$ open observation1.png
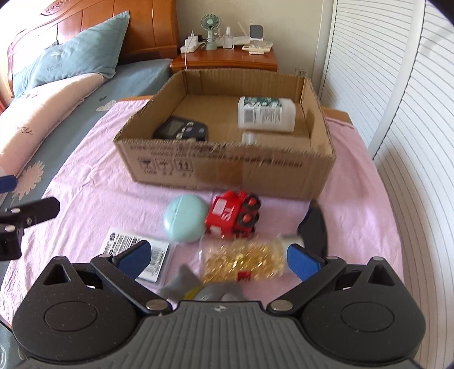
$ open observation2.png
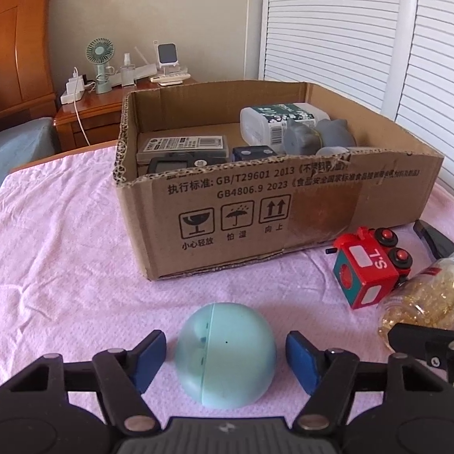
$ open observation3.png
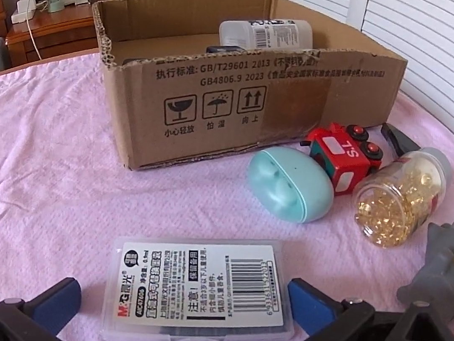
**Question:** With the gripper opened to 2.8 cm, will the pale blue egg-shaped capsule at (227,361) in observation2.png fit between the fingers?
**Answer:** No

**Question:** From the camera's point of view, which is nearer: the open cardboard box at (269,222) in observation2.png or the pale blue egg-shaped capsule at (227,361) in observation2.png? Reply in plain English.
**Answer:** Comparing the open cardboard box at (269,222) in observation2.png and the pale blue egg-shaped capsule at (227,361) in observation2.png, the smaller distance from the camera belongs to the pale blue egg-shaped capsule.

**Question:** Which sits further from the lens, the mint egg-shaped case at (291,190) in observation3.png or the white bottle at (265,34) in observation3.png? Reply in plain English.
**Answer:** Between the mint egg-shaped case at (291,190) in observation3.png and the white bottle at (265,34) in observation3.png, the one that lies farther from the camera is the white bottle.

